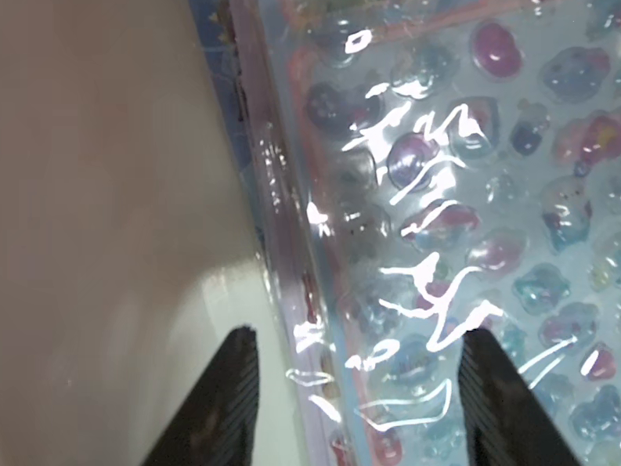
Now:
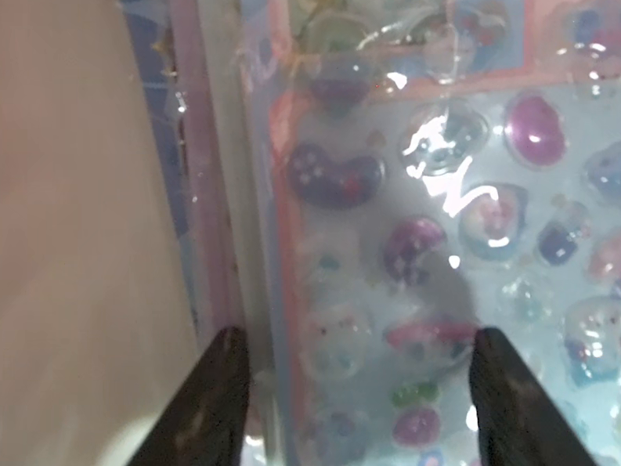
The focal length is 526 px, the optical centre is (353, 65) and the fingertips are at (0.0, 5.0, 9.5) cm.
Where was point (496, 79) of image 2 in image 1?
[460, 14]
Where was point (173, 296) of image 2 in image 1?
[240, 216]
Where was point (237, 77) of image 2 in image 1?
[266, 40]
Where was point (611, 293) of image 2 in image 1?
[574, 172]
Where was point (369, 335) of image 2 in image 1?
[387, 232]
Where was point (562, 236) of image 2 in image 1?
[528, 132]
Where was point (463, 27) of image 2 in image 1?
out of view
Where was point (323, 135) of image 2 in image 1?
[332, 77]
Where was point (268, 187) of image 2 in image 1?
[293, 124]
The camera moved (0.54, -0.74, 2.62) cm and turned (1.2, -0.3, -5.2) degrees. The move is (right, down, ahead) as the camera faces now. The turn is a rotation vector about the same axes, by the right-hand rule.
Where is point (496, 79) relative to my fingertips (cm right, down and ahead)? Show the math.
Match in image 1: (460, 14)
Lens distortion: small, but non-square pixels can throw off triangulation
Depth by eye ≈ 9.9 cm
Right of the camera = (x - centre x) · depth / focal length = (496 - 353) · 9.9 / 526 = 2.7 cm
Down from the camera = (y - centre y) · depth / focal length = (79 - 65) · 9.9 / 526 = 0.3 cm
From the fingertips = (right, down, depth) - fingertips = (2.7, 0.3, 9.9) - (0.0, 5.0, 9.5) = (2.7, -4.7, 0.4) cm
If I closed now, would that point be between the fingertips? no
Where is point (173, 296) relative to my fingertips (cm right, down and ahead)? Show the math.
Match in image 1: (240, 216)
Lens distortion: small
With the camera's turn undone = (240, 216) rotated by (-1.2, 0.3, 5.2) degrees = (228, 217)
Disparity in y = 217 - 296 = -79 px
Pixels from centre = 217 - 65 = 152 px
Depth = (focal length · move down - pixels from centre · move ahead) / disparity = (526 · (-0.74) - 152 · 2.62) / (-79) = (-389.24 - 398.24) / (-79) = -787.48 / (-79) = 10.0 cm
Right of the camera ≈ -3.4 cm
Down from the camera ≈ 4.1 cm
From the fingertips = (right, down, depth) - fingertips = (-3.4, 4.1, 10.0) - (0.0, 5.0, 9.5) = (-3.4, -0.9, 0.5) cm
If I closed now, would that point be between the fingertips? maybe
